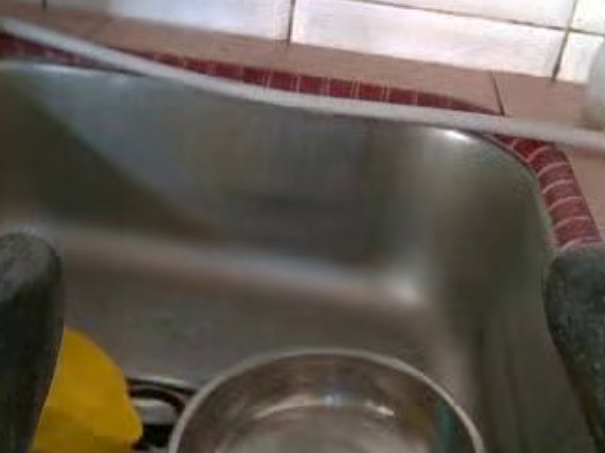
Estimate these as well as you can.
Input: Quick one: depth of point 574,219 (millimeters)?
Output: about 395 mm
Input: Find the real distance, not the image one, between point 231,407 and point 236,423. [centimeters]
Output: about 1.0 cm
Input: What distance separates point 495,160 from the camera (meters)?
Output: about 0.467 m
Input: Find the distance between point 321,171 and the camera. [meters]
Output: about 0.511 m
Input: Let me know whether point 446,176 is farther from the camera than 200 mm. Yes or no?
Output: yes
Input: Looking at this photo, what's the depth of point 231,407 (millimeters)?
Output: about 452 mm
